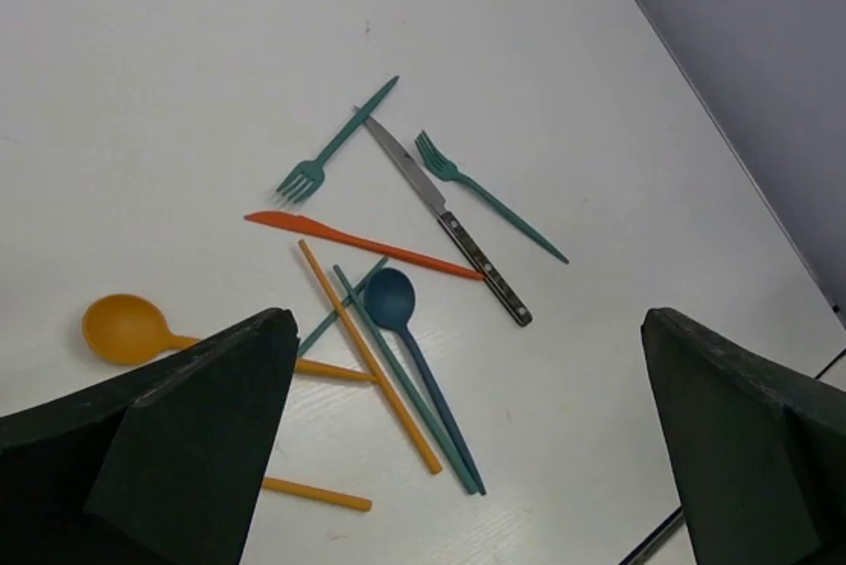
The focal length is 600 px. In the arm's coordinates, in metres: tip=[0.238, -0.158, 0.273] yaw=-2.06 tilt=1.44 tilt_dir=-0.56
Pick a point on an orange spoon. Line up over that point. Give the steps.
Orange spoon: pixel (124, 328)
Where the gripper would land: (268, 484)
Error right in the image ≈ -0.097 m
Error up in the image ≈ 0.075 m
Image right, in the arm's axes = (cos(yaw), sin(yaw)) = (cos(-2.06), sin(-2.06)) = (-0.470, -0.883)
Image up, in the arm's axes = (-sin(yaw), cos(yaw)) = (0.883, -0.470)
Move = error right * image right + error up * image up = -0.097 * (-0.470, -0.883) + 0.075 * (0.883, -0.470) = (0.112, 0.050) m
New position = tip + move = (0.238, -0.158) + (0.112, 0.050) = (0.350, -0.108) m
Distance to move = sqrt(0.112^2 + 0.050^2) = 0.123 m
Lined up already (within 0.02 m)? 0.123 >= 0.02, so no
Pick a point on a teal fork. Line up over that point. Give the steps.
Teal fork: pixel (445, 169)
Where the gripper would land: (268, 484)
Error right in the image ≈ 0.101 m
Error up in the image ≈ 0.267 m
Image right, in the arm's axes = (cos(yaw), sin(yaw)) = (cos(-2.06), sin(-2.06)) = (-0.470, -0.883)
Image up, in the arm's axes = (-sin(yaw), cos(yaw)) = (0.883, -0.470)
Move = error right * image right + error up * image up = 0.101 * (-0.470, -0.883) + 0.267 * (0.883, -0.470) = (0.188, -0.215) m
New position = tip + move = (0.238, -0.158) + (0.188, -0.215) = (0.426, -0.373) m
Distance to move = sqrt(0.188^2 + (-0.215)^2) = 0.286 m
Lined up already (within 0.02 m)? 0.286 >= 0.02, so no
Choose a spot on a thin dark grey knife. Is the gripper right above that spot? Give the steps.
Thin dark grey knife: pixel (407, 165)
Where the gripper would land: (268, 484)
Error right in the image ≈ 0.067 m
Error up in the image ≈ 0.260 m
Image right, in the arm's axes = (cos(yaw), sin(yaw)) = (cos(-2.06), sin(-2.06)) = (-0.470, -0.883)
Image up, in the arm's axes = (-sin(yaw), cos(yaw)) = (0.883, -0.470)
Move = error right * image right + error up * image up = 0.067 * (-0.470, -0.883) + 0.260 * (0.883, -0.470) = (0.198, -0.181) m
New position = tip + move = (0.238, -0.158) + (0.198, -0.181) = (0.436, -0.339) m
Distance to move = sqrt(0.198^2 + (-0.181)^2) = 0.268 m
Lined up (within 0.02 m)? 0.268 >= 0.02, so no
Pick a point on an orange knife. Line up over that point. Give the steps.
Orange knife: pixel (285, 221)
Where the gripper would land: (268, 484)
Error right in the image ≈ -0.020 m (measured parallel to the ground, though from here the point appears right of the landing spot)
Error up in the image ≈ 0.176 m
Image right, in the arm's axes = (cos(yaw), sin(yaw)) = (cos(-2.06), sin(-2.06)) = (-0.470, -0.883)
Image up, in the arm's axes = (-sin(yaw), cos(yaw)) = (0.883, -0.470)
Move = error right * image right + error up * image up = -0.020 * (-0.470, -0.883) + 0.176 * (0.883, -0.470) = (0.165, -0.065) m
New position = tip + move = (0.238, -0.158) + (0.165, -0.065) = (0.403, -0.223) m
Distance to move = sqrt(0.165^2 + (-0.065)^2) = 0.177 m
Lined up already (within 0.02 m)? 0.177 >= 0.02, so no
